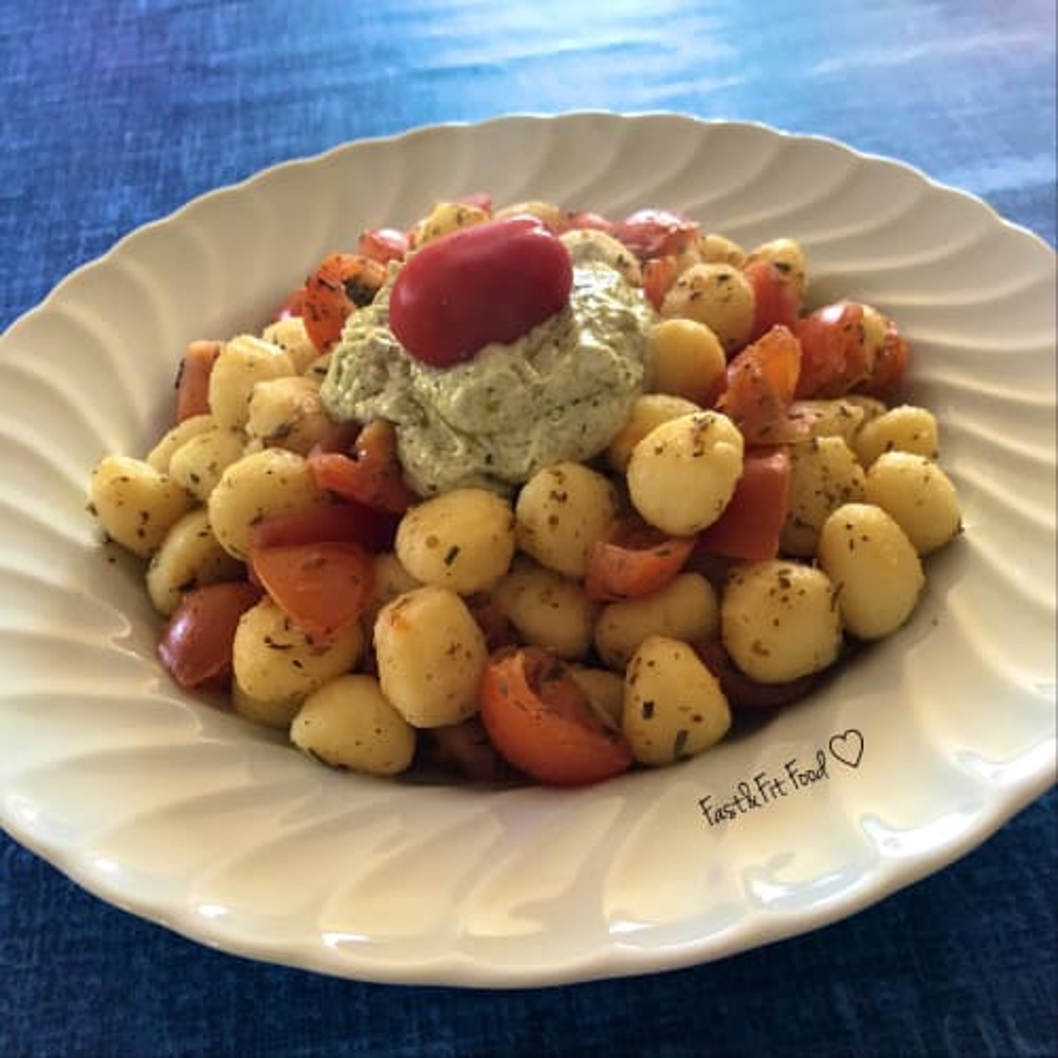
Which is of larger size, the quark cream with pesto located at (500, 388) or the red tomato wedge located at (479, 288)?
The quark cream with pesto
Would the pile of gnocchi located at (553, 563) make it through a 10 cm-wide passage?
No
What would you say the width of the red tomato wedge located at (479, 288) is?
2 cm
